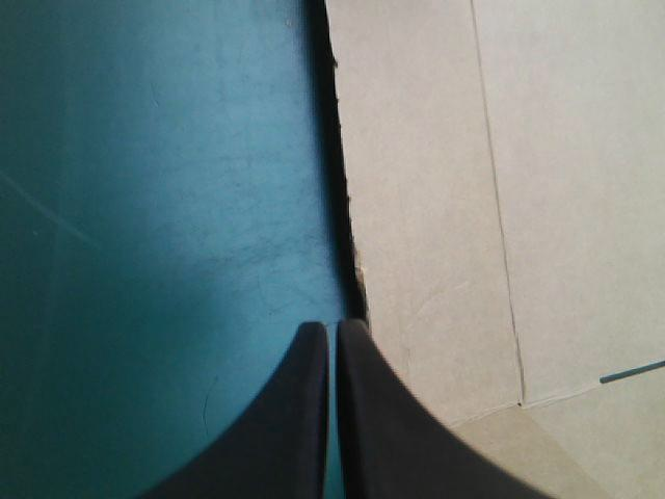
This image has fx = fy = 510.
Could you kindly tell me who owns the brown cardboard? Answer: I'm afraid the photo can't tell me who owns the cardboard.
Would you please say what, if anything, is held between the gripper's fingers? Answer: Nothing that can be seen
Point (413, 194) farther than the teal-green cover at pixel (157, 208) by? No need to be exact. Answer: By about 45mm.
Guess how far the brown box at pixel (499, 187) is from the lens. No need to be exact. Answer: That's 291mm.
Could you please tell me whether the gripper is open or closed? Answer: Almost fully closed
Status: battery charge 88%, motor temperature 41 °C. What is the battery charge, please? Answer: 88%
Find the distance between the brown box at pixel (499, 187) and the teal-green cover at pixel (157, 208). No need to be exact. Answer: Roughly 184mm.
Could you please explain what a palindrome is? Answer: A palindrome is a word or phrase that reads the same forwards and backwards, such as "level".
